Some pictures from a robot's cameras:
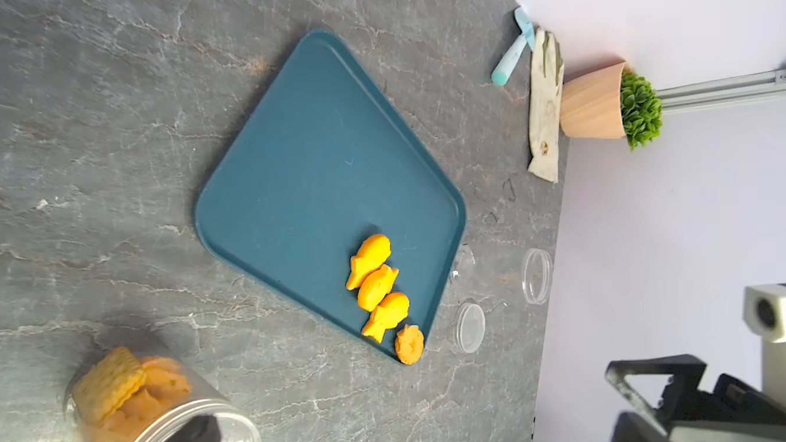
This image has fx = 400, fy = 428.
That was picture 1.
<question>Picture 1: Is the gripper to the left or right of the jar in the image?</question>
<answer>Right</answer>
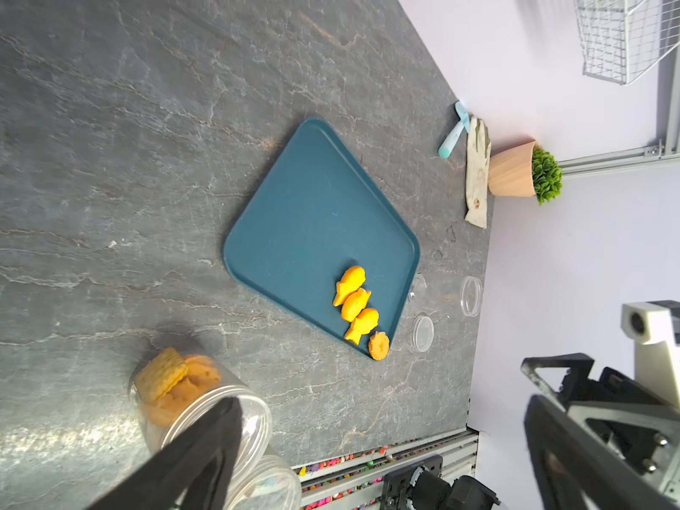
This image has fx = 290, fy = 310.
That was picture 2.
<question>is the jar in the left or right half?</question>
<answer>Left</answer>
